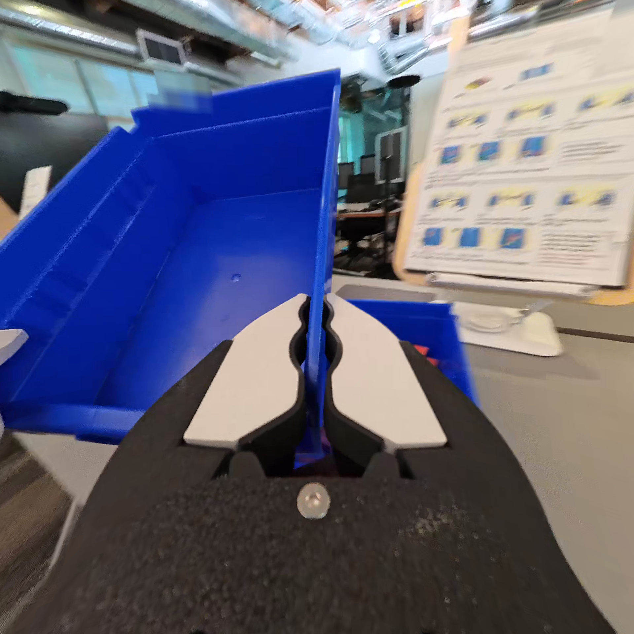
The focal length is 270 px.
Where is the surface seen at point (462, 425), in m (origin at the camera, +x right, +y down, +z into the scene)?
(0.037, 0.027, 0.067)

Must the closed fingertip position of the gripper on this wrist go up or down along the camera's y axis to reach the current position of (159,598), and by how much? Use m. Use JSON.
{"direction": "down", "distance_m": 0.050}

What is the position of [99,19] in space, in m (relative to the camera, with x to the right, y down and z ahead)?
(-2.806, -3.837, 3.432)

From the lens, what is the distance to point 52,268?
190 millimetres

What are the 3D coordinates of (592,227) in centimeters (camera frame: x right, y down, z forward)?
(38.2, -12.4, 36.9)

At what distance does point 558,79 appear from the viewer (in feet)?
1.335

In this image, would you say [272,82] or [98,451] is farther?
[98,451]

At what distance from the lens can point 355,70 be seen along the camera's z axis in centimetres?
430.3

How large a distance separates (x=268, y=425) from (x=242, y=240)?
25.1cm

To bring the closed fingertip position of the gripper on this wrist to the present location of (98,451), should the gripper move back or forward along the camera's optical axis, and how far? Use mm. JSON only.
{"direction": "forward", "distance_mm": 222}

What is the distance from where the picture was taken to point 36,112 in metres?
2.630

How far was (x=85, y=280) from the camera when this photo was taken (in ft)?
0.692

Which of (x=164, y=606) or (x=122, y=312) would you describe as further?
(x=122, y=312)

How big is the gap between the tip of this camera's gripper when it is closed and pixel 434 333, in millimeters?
363

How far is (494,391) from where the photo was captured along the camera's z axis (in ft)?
1.282

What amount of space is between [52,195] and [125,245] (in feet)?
0.190

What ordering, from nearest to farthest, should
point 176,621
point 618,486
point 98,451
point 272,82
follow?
point 176,621 → point 272,82 → point 618,486 → point 98,451

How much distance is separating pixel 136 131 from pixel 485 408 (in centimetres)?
52.4

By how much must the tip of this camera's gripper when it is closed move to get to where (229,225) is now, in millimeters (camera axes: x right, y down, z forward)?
(-98, -95, 158)

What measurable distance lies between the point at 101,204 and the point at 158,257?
64 millimetres

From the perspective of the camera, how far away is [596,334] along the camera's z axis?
1.580 feet

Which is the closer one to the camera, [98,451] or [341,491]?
[341,491]

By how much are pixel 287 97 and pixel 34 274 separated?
247 millimetres

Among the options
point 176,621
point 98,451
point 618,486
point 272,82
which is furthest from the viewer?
point 98,451

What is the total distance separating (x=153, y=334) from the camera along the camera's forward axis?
0.780 feet

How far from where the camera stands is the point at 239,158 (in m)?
0.287

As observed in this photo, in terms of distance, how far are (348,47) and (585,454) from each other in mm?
5693
